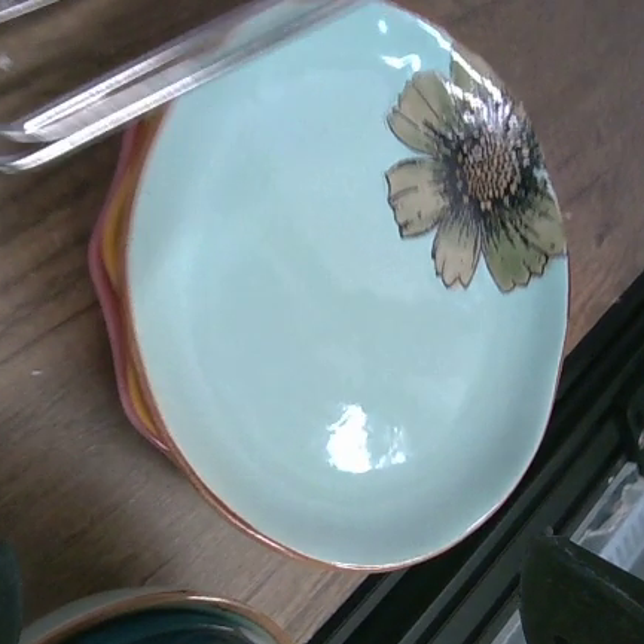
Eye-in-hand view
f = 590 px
<question>distance camera the scalloped pink-red plate seen at x=104, y=261
Roughly is fine.</question>
<answer>7 in</answer>
<question>lateral/vertical alignment correction for the scalloped pink-red plate seen at x=104, y=261
Roughly is fine.</question>
<answer>left by 2 in, then up by 1 in</answer>
